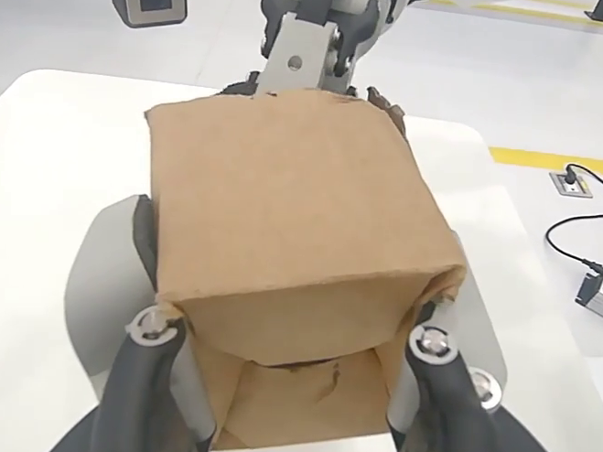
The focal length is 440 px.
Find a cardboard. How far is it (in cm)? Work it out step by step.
Position in the image: (304, 238)
Endpoints: (157, 277), (462, 254)
Size in the image = sqrt((462 - 157)**2 + (277 - 254)**2) = 306 px
Real size ~ 6.8 cm
Distance = focal length * real size / size in the image = 440 * 6.8 / 306 = 9.8 cm
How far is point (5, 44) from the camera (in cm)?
185.8
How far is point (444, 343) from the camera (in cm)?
8.9
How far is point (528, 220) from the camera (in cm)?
142.1
